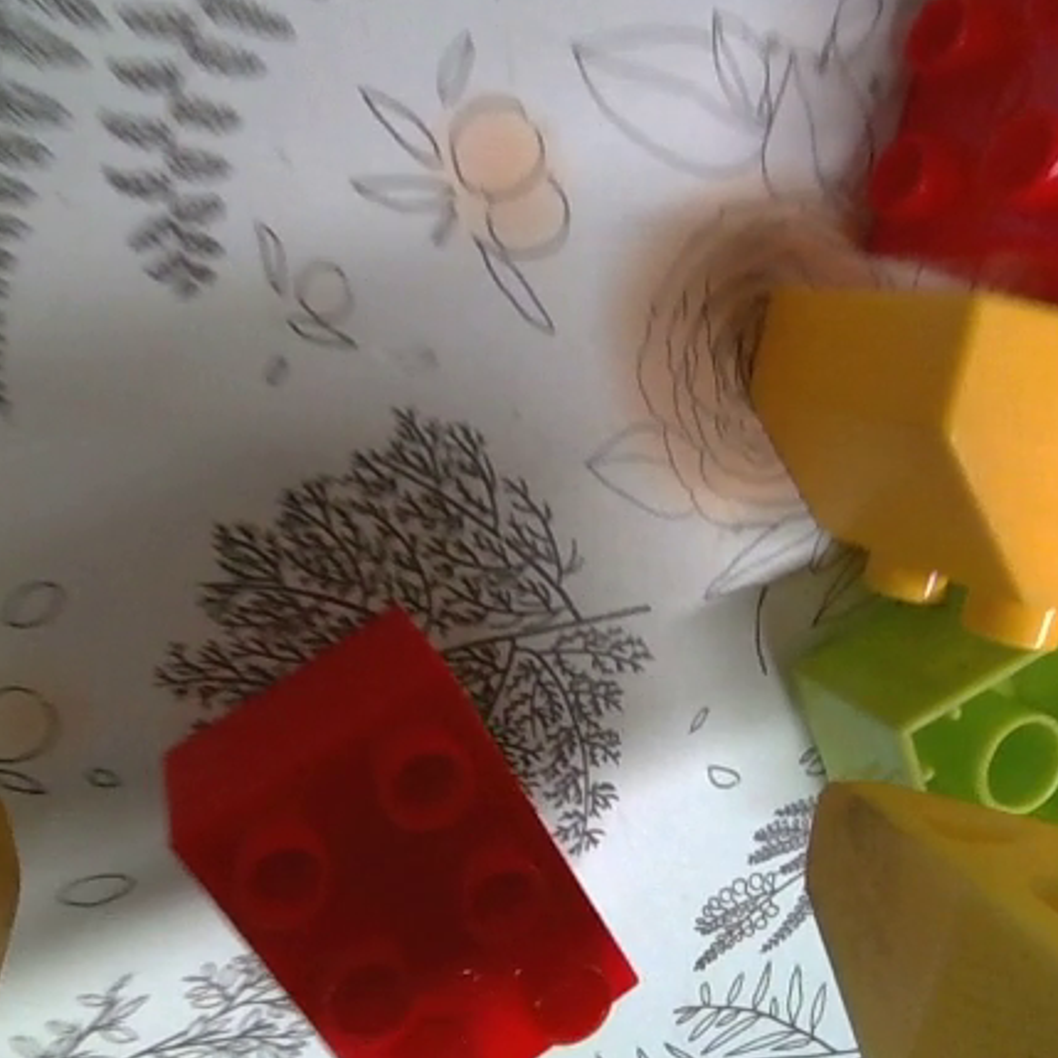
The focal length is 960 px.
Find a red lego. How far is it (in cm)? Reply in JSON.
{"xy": [353, 817], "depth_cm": 9.3}
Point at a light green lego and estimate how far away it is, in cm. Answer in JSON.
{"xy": [913, 701], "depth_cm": 10.9}
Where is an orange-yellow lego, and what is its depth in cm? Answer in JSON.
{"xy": [980, 440], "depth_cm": 9.0}
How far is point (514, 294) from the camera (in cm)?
10.8
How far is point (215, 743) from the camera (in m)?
0.104
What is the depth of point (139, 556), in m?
0.104
